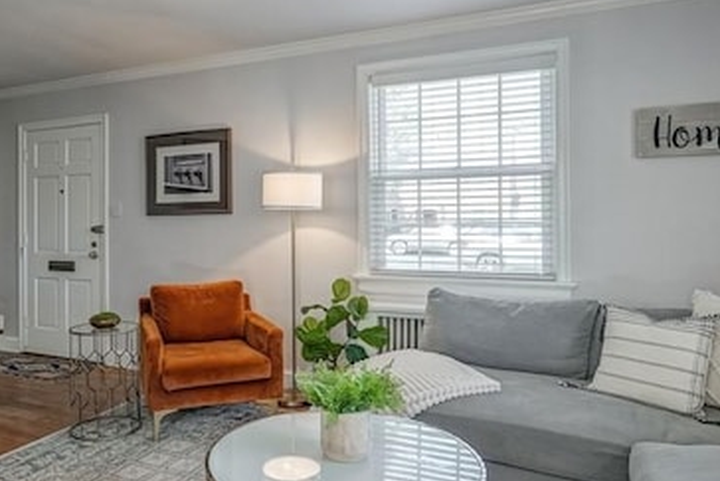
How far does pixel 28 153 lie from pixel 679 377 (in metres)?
4.99

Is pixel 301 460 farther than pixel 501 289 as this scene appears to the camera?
No

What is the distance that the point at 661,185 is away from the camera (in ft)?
10.8

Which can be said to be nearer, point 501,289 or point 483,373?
point 483,373

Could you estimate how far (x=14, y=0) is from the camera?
9.63 ft

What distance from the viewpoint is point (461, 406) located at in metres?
2.48

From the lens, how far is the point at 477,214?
3.63 metres

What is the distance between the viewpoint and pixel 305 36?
378 cm

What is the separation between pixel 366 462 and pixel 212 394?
4.96 ft

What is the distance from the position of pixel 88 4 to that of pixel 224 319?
198 centimetres

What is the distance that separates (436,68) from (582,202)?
1.17 metres

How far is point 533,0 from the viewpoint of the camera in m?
3.37

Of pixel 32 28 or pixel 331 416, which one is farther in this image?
pixel 32 28

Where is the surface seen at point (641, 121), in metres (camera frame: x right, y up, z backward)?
(1.46, 0.63, -3.31)

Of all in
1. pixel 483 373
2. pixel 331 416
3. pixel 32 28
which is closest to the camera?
pixel 331 416

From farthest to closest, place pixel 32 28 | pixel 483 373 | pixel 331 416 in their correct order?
pixel 32 28 → pixel 483 373 → pixel 331 416

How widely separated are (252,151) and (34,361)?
2.60m

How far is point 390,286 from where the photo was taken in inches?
147

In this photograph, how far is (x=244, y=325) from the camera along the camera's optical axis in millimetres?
3548

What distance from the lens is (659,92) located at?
3.29 meters

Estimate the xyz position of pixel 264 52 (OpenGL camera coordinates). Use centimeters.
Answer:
(-68, 131, -398)

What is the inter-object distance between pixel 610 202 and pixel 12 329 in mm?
4861

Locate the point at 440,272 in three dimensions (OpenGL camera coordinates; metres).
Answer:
(0.47, -0.20, -3.68)
